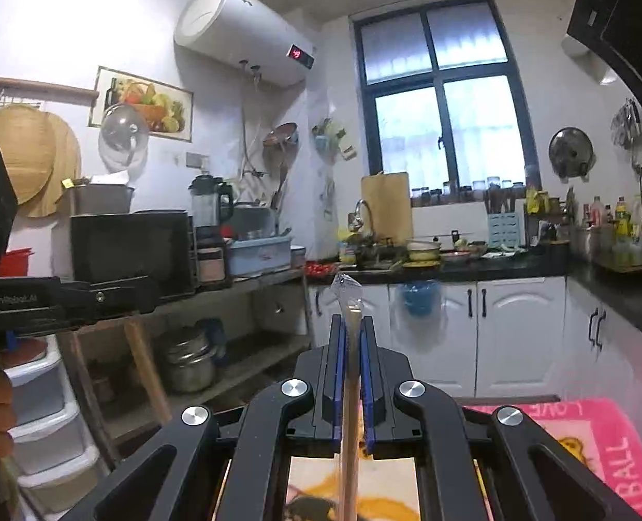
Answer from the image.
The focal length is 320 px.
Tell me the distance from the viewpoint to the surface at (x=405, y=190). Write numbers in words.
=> Six feet
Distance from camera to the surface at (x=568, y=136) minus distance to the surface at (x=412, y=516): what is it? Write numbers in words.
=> Three feet
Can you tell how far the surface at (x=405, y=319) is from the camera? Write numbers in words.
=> Five feet
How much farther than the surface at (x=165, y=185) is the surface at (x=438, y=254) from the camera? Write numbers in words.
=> One foot
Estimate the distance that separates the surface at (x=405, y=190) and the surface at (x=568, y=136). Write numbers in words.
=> Four feet
